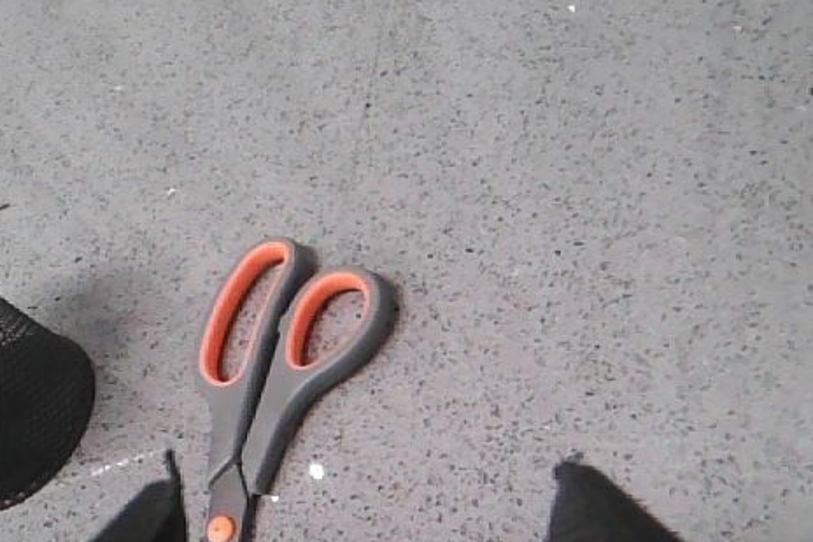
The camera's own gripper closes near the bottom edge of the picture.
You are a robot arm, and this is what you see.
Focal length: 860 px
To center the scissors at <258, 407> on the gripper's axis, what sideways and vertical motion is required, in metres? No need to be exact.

0.04 left; 0.08 down

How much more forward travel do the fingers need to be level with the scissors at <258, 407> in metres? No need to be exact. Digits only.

0.19

